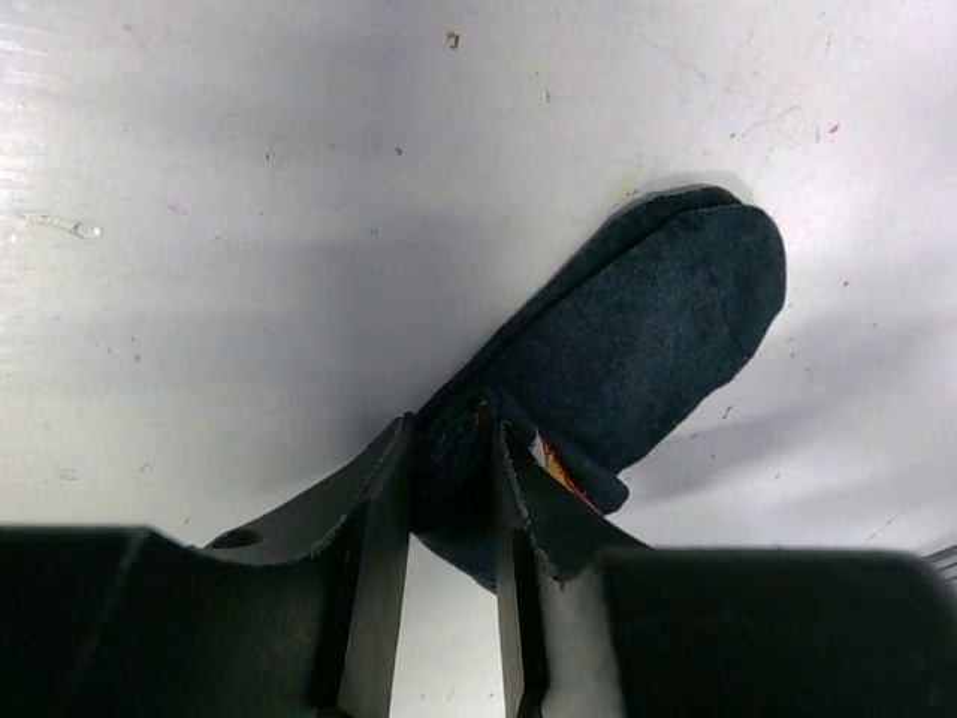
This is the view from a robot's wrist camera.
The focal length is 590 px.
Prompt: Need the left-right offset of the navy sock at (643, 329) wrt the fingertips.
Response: 5.4cm right

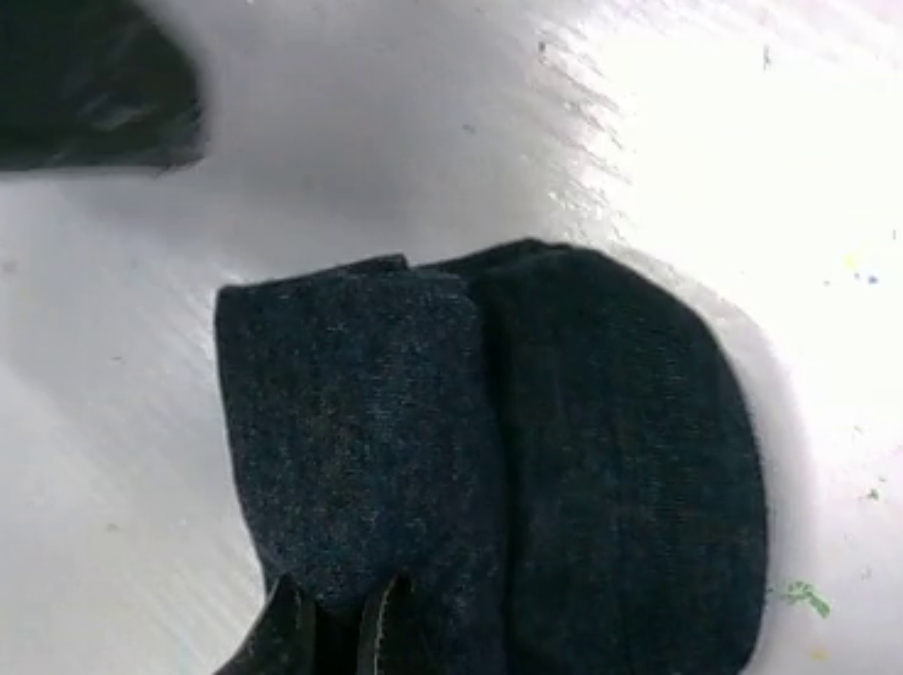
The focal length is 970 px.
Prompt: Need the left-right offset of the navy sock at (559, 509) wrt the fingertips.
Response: 3.3cm right

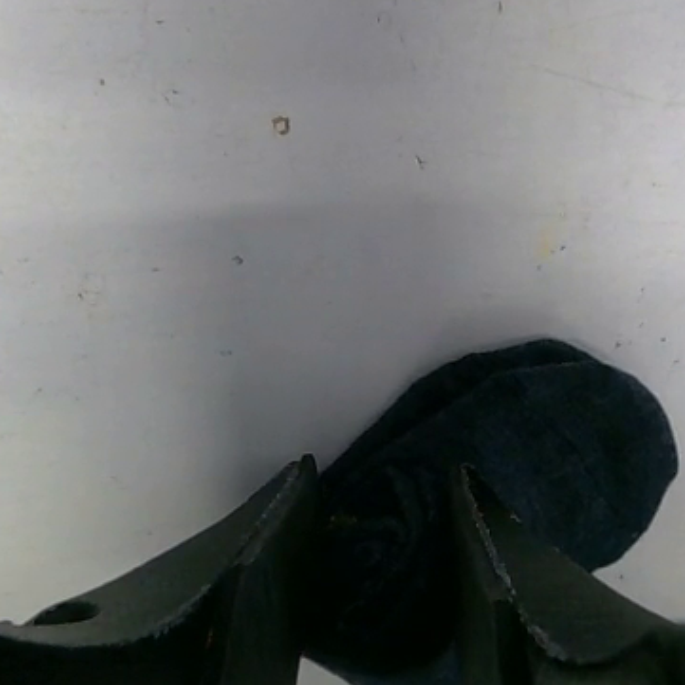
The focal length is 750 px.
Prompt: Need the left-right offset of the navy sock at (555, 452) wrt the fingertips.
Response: 3.7cm right

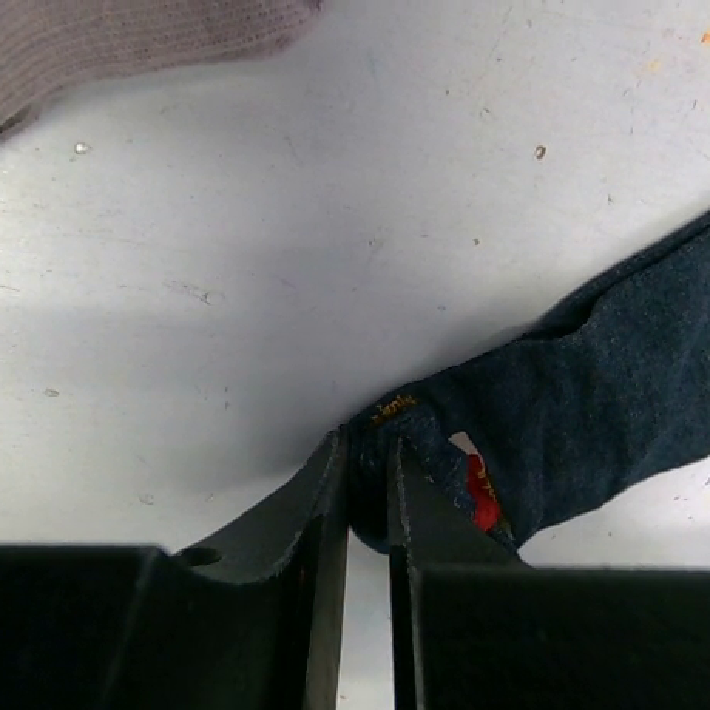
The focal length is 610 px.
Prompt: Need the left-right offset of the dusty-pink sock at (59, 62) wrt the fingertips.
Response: 3.7cm left

